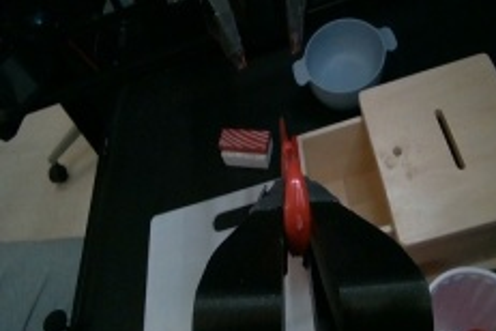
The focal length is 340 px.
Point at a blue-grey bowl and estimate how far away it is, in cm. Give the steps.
Location: (344, 56)
Opposite edges: (319, 98), (365, 23)
Span in the image = √((365 - 319)² + (98 - 23)²) = 88 px
Real span ≈ 13.6 cm
Distance = focal length · real span / span in the image = 340 · 13.6 / 88 = 52.5 cm
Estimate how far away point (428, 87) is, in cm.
38.9
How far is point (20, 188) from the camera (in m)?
1.735
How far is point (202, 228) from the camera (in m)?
0.487
